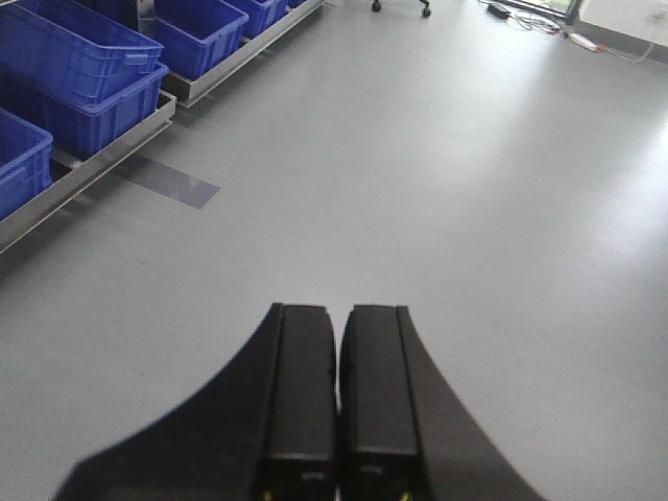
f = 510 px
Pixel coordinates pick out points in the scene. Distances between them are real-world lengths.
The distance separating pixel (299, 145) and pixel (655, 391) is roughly 1.38 m.
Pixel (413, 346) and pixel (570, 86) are 3.18 m apart.
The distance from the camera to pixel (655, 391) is 1.37 m.
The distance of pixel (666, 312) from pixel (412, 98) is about 1.38 m.
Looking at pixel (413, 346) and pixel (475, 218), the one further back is pixel (475, 218).
